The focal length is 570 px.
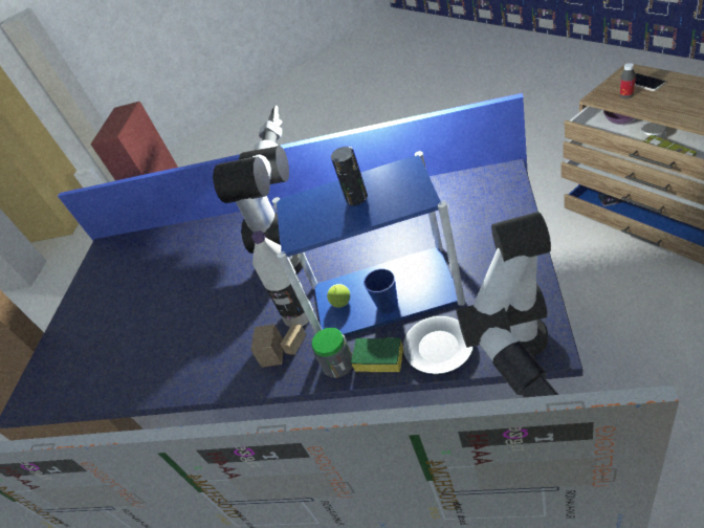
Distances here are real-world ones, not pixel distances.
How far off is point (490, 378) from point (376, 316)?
335mm

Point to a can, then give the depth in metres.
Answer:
(349, 175), 1.240 metres

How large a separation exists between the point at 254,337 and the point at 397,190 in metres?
0.526

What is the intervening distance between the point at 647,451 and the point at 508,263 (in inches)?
15.78

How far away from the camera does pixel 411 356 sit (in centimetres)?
136.3

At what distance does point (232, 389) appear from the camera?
1.450 m

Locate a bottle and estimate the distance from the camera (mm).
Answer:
[277,281], 1412 mm

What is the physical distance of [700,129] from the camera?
6.695 feet

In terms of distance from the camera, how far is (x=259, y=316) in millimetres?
1607

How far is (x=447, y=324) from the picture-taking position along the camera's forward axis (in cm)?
140.4

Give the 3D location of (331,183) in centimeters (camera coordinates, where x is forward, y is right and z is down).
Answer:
(139.1, -5.0, -19.7)

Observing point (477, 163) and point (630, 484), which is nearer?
point (630, 484)

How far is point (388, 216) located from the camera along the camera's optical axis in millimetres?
1249

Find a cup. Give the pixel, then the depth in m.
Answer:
(378, 283), 1.481 m

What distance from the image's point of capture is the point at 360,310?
1507 mm

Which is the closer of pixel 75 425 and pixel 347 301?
pixel 347 301

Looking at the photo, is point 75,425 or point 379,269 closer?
point 379,269

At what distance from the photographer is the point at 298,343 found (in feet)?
4.859

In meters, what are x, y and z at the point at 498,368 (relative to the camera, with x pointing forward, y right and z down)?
(1.045, 0.266, 0.190)

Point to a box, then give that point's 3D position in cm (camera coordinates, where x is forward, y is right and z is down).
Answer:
(267, 346), at (141.6, -21.2, 20.7)

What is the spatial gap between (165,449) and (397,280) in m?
0.869
